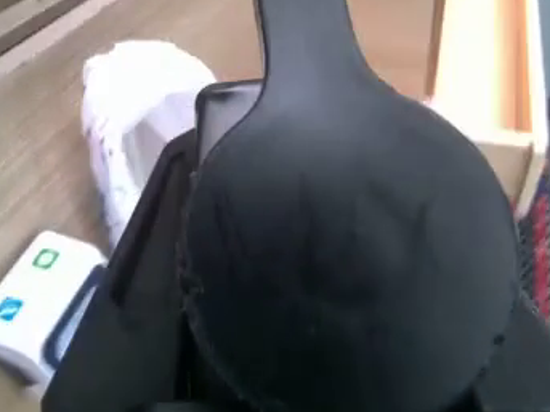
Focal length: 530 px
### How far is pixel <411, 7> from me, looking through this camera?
approx. 77.2 centimetres

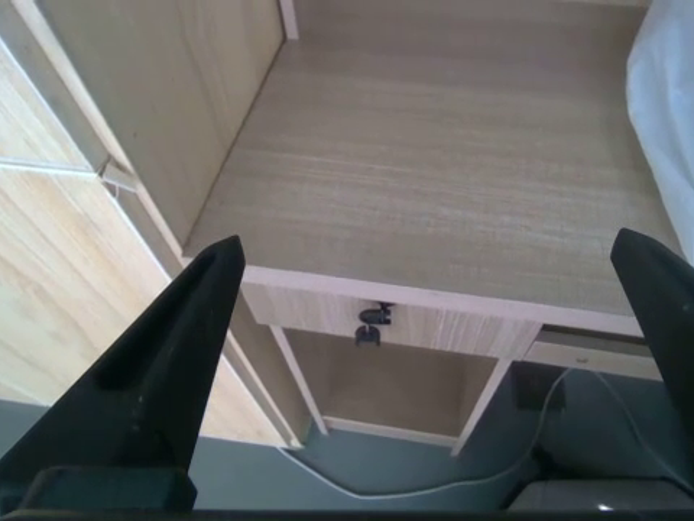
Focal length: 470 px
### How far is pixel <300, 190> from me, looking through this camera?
approx. 42.9 centimetres

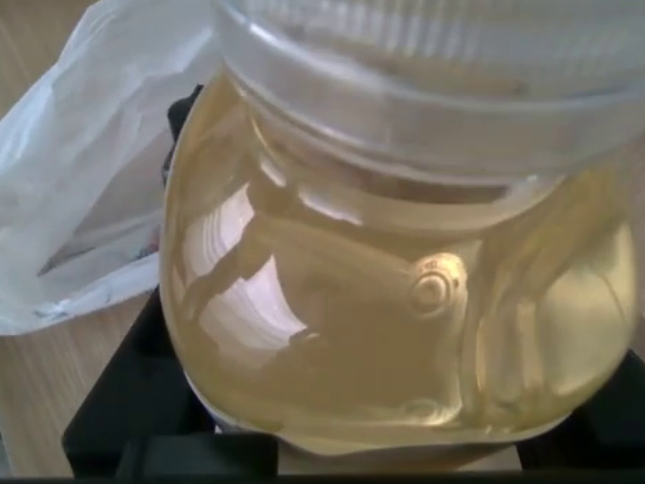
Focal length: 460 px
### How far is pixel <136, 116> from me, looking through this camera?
approx. 33.6 centimetres

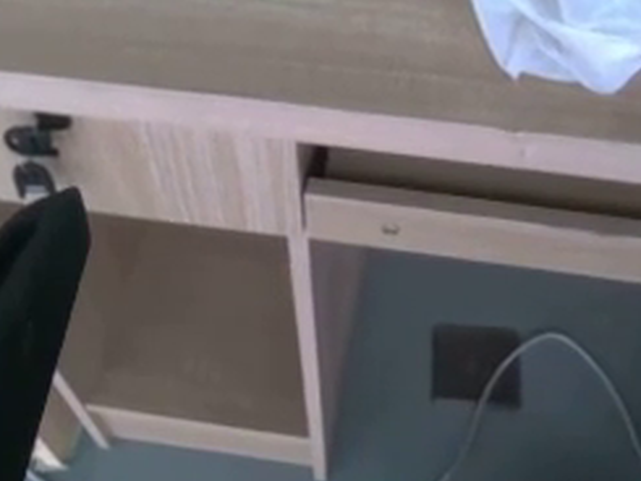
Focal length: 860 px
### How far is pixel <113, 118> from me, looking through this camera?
approx. 45.3 centimetres

